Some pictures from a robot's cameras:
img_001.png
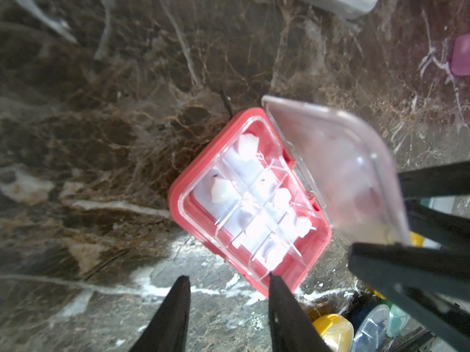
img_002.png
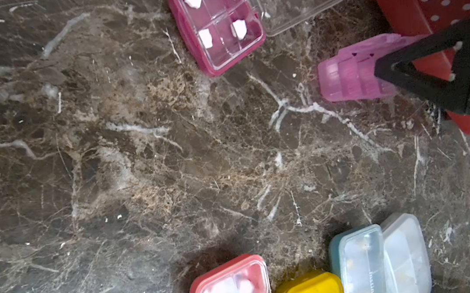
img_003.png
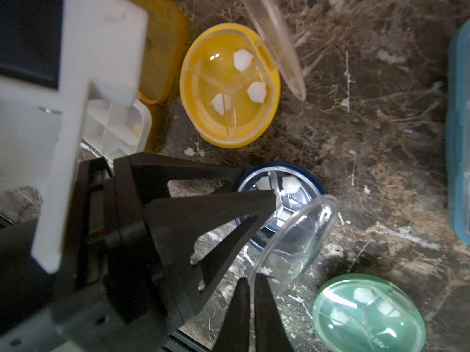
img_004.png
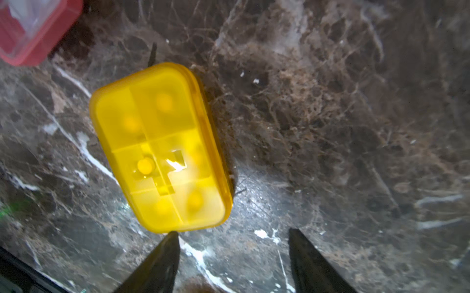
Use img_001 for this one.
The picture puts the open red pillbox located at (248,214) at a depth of 128 mm.
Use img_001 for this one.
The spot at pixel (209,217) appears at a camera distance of 116 mm.
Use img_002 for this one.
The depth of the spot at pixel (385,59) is 314 mm.
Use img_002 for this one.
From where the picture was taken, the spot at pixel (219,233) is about 239 mm away.
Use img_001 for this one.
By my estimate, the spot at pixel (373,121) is 179 mm from the camera.
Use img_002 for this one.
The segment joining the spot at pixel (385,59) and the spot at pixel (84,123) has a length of 270 mm.
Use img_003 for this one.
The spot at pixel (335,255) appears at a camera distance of 155 mm.
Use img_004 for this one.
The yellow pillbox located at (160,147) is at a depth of 100 mm.
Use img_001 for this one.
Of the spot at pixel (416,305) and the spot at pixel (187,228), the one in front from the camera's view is the spot at pixel (416,305).
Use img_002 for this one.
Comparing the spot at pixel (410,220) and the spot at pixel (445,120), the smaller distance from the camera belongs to the spot at pixel (410,220).
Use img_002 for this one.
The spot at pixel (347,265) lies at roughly 307 mm from the camera.
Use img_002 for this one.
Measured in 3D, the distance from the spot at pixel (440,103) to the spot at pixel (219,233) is 200 mm.
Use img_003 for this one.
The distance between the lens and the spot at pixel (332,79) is 125 mm.
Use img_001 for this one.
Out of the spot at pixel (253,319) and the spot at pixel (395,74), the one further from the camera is the spot at pixel (395,74).
